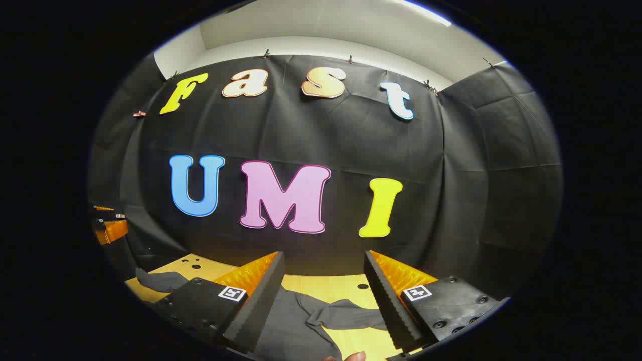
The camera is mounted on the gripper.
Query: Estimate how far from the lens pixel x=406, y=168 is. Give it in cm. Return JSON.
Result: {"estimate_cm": 66.7}
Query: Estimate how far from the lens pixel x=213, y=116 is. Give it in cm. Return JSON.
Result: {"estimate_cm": 55.4}
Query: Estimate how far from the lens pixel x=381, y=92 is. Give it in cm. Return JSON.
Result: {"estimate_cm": 67.3}
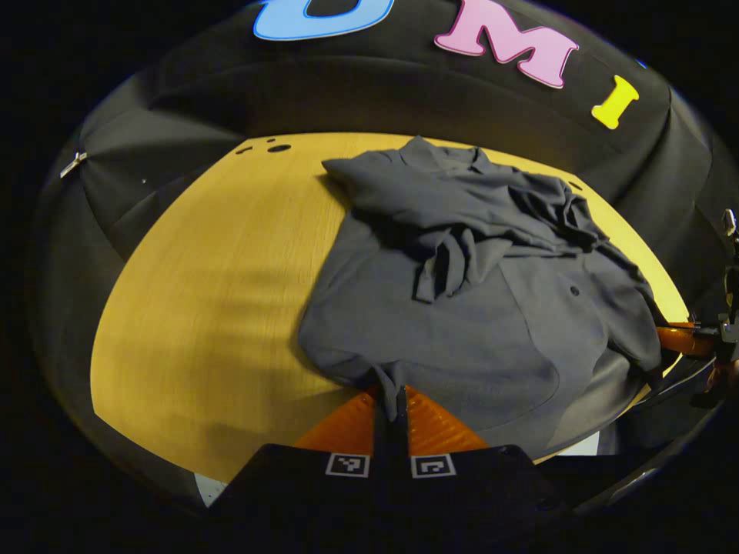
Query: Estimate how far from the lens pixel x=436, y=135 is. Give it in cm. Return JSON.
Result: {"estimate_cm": 54.9}
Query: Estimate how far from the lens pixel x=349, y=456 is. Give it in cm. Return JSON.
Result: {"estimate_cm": 6.5}
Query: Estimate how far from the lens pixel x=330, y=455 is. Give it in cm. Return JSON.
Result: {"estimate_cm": 6.6}
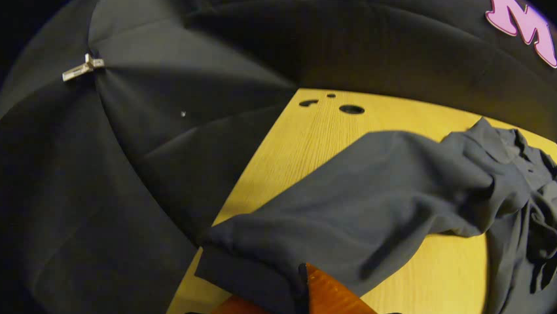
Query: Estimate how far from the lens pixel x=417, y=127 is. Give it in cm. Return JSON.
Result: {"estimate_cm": 35.0}
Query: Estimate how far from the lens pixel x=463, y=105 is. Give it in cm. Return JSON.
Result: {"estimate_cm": 39.7}
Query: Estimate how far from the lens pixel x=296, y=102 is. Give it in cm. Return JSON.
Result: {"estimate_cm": 47.2}
